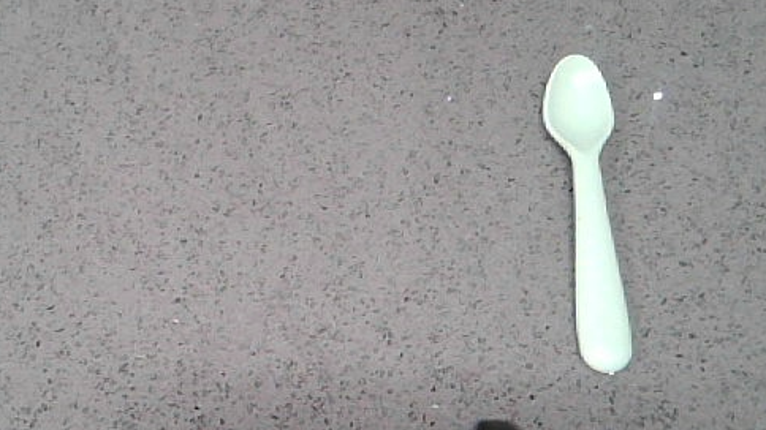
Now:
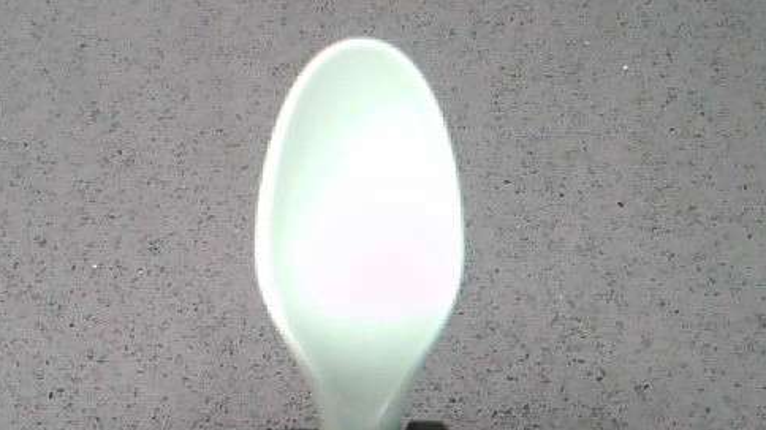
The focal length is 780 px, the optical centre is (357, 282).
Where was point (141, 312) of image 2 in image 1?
[271, 167]
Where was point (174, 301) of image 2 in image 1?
[307, 158]
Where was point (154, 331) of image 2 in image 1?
[284, 188]
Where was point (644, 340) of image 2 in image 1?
out of view
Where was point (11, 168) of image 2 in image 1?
[136, 13]
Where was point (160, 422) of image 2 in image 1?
[289, 282]
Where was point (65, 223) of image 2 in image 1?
[192, 72]
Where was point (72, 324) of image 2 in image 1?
[196, 175]
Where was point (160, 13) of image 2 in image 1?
out of view
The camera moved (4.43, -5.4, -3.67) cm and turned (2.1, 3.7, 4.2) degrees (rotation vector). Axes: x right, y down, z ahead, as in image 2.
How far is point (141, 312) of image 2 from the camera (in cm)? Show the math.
Same point in image 1: (271, 167)
Lens distortion: small
With the camera's turn undone = (271, 167) rotated by (-2.1, -3.7, -4.2) degrees = (213, 204)
Shift in y = 204 - 312 = -108 px
Pixels from centre = 204 - 282 = -78 px
Depth = (focal length · move down - pixels from centre · move ahead) / shift = (780 · (-5.4) - (-78) · (-3.67)) / (-108) = (-4212 - 286.26) / (-108) = -4498.26 / (-108) = 41.7 cm
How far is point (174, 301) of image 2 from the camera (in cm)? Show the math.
Same point in image 1: (307, 158)
Lens distortion: small
With the camera's turn undone = (307, 158) rotated by (-2.1, -3.7, -4.2) degrees = (249, 192)
Shift in y = 192 - 301 = -109 px
Pixels from centre = 192 - 282 = -90 px
Depth = (focal length · move down - pixels from centre · move ahead) / shift = (780 · (-5.4) - (-90) · (-3.67)) / (-109) = (-4212 - 330.3) / (-109) = -4542.3 / (-109) = 41.7 cm
